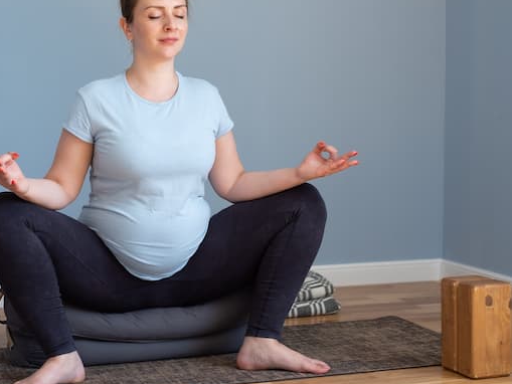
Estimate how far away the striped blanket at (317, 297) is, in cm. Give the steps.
Edges: (290, 307), (340, 307)
Real span ≈ 17.6 cm
Apparent span = 340 - 290 = 50 px
Focal length ≈ 940 px
Distance = focal length · real span / apparent span = 940 · 17.6 / 50 = 330.9 cm
